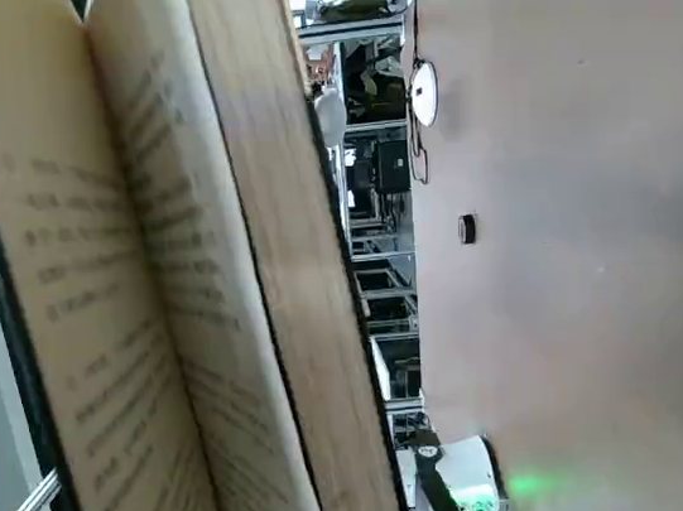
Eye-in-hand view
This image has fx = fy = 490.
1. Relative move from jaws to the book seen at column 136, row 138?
left 35 mm / up 101 mm / back 19 mm
